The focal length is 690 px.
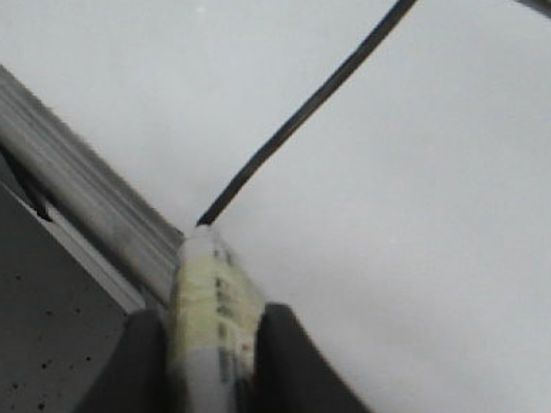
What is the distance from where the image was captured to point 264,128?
0.629ft

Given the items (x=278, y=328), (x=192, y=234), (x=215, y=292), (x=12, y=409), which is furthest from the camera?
(x=12, y=409)

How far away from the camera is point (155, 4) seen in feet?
0.651

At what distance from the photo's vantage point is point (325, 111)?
18.4 centimetres

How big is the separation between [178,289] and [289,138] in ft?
0.208

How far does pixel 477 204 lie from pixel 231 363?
8.8 cm

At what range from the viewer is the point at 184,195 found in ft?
0.672

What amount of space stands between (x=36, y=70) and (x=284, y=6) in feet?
0.287

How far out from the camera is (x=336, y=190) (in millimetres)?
186

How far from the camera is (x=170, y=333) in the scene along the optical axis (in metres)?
0.120

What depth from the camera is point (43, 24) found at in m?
0.215

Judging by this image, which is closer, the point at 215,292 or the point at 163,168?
the point at 215,292

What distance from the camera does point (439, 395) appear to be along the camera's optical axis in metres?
0.184

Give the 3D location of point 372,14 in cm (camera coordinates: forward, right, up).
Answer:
(17.6, 2.4, 4.8)

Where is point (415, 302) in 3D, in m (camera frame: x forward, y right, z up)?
(0.183, 0.035, -0.024)

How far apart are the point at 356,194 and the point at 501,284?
0.041 metres

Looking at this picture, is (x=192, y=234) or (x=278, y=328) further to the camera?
(x=192, y=234)

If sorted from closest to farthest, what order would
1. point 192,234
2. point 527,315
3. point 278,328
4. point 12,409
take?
point 278,328 < point 527,315 < point 192,234 < point 12,409

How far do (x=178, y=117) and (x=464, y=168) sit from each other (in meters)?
0.081

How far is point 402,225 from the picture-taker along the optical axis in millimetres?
181

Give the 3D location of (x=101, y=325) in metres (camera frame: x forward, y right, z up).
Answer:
(1.097, -0.276, -0.189)

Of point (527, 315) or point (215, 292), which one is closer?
point (215, 292)

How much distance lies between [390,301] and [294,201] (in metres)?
0.036
